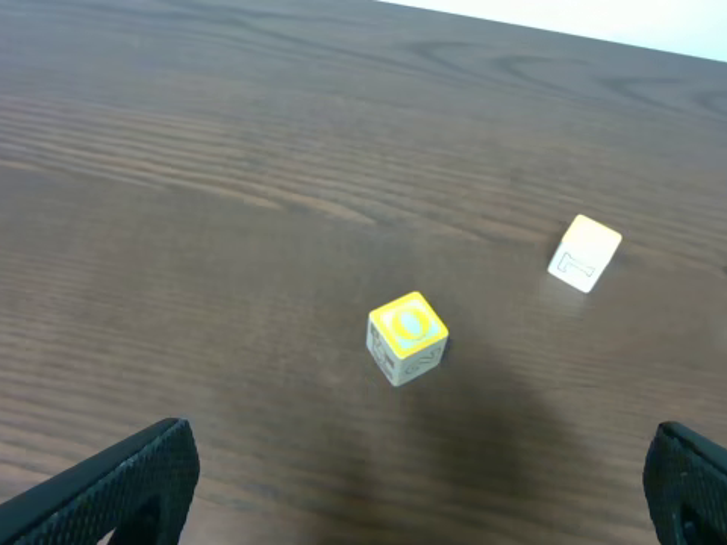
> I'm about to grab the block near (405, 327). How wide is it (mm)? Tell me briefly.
Around 39 mm across.
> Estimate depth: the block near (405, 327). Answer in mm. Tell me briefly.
240 mm, roughly.
